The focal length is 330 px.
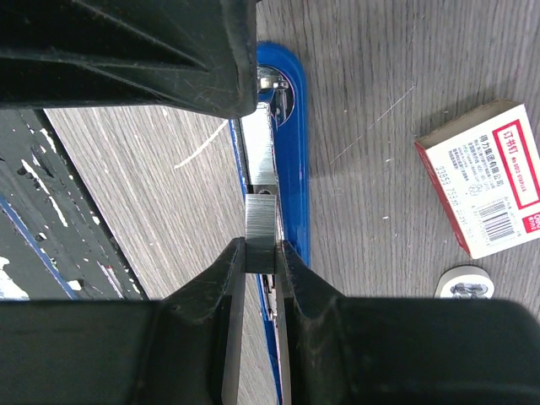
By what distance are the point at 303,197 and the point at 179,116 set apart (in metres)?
0.075

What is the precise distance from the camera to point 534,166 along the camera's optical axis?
136 millimetres

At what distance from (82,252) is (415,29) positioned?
0.786 feet

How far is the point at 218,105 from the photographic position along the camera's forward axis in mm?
96

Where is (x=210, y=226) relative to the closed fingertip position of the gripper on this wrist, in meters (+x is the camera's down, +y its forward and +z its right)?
(-0.005, 0.053, -0.031)

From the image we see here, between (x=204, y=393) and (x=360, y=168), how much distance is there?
13.1cm

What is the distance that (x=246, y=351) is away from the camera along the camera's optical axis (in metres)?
0.273

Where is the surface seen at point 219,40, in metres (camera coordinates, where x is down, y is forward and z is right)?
(-0.032, 0.064, -0.009)

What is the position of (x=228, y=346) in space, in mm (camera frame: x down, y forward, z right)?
(30, 71, -8)

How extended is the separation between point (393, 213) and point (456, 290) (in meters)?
0.062

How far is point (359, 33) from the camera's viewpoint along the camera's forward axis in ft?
0.435

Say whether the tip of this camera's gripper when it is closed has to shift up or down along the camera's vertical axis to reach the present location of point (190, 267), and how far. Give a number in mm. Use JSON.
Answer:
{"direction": "down", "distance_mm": 24}

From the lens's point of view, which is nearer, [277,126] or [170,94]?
[170,94]

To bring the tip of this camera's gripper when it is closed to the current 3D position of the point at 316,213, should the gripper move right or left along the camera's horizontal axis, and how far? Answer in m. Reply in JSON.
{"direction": "right", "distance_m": 0.031}

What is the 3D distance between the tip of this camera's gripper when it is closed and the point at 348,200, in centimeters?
5.8

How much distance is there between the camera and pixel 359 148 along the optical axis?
0.160m

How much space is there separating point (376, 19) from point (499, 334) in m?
0.131

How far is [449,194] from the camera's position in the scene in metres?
0.147

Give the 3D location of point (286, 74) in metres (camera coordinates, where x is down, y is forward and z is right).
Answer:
(-0.055, 0.137, 0.009)

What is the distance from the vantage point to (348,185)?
0.565 feet

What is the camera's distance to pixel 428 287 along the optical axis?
20.3 centimetres

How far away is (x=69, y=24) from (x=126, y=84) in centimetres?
2.9

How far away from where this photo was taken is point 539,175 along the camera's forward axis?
0.138m

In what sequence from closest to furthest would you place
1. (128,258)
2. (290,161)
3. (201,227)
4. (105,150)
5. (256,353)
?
(290,161)
(105,150)
(201,227)
(128,258)
(256,353)

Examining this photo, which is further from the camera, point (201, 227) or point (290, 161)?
point (201, 227)

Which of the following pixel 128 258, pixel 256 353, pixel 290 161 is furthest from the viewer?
pixel 256 353

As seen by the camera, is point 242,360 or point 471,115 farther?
point 242,360
